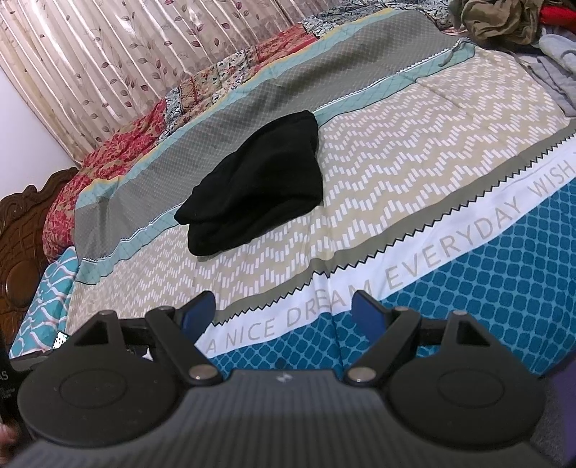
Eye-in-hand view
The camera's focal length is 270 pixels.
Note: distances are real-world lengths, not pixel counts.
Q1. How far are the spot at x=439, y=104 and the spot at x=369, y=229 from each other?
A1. 9.6 in.

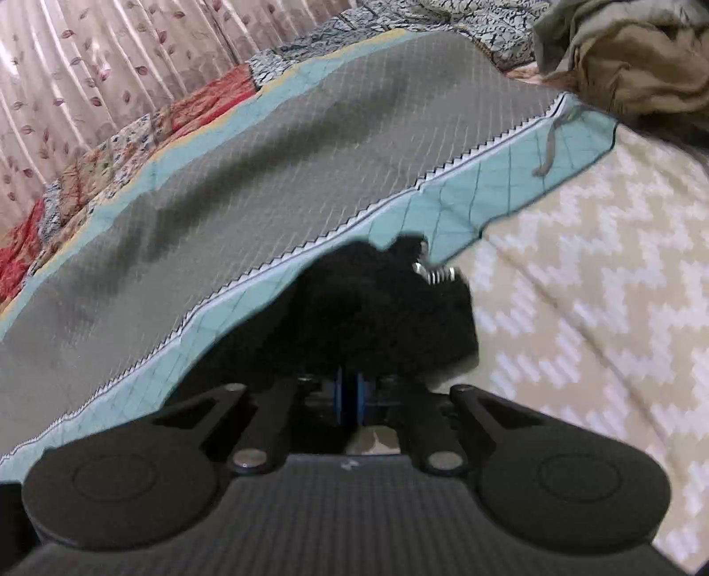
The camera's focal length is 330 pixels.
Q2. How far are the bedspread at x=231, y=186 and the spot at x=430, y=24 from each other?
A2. 18.8 in.

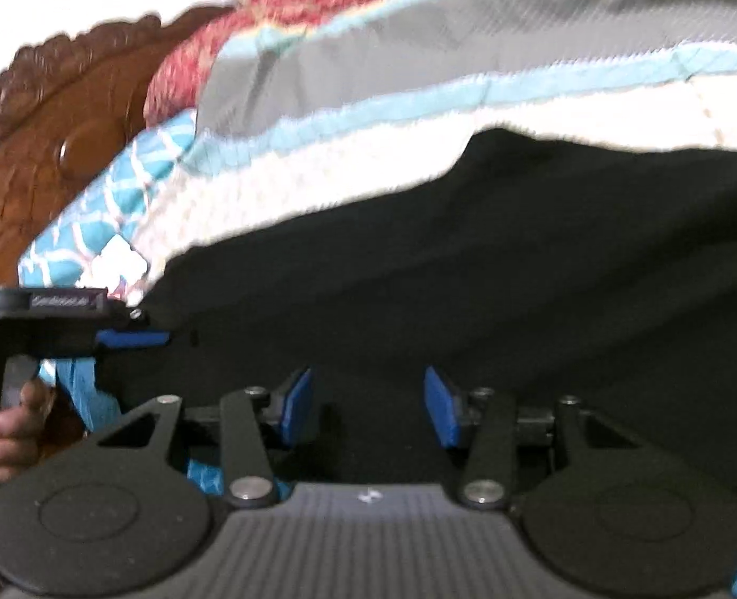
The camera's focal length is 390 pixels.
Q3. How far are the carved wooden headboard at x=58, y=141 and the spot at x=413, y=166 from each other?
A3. 38.3 in.

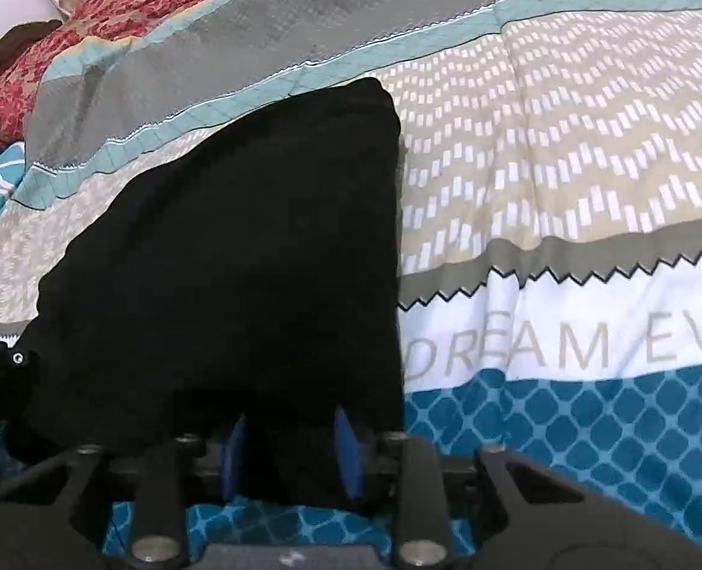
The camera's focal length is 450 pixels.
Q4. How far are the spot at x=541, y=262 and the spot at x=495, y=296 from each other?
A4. 1.1 in.

